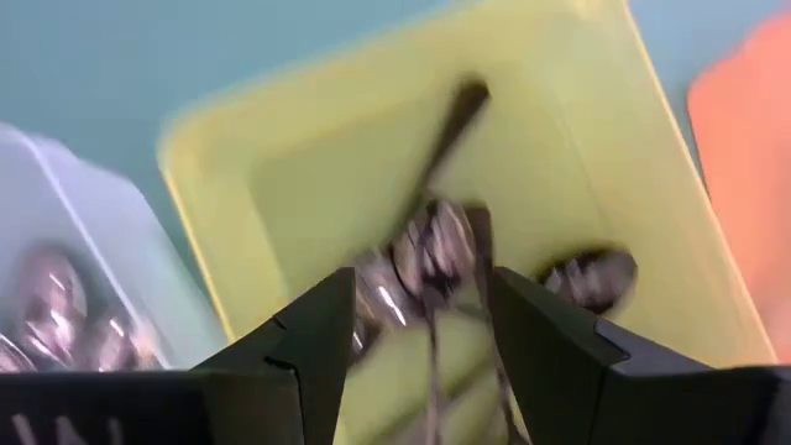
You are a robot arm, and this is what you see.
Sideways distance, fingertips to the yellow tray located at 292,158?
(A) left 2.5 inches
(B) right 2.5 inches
A
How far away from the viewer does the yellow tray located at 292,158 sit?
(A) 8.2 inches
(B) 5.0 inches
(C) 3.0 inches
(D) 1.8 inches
A
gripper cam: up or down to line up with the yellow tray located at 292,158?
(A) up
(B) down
A
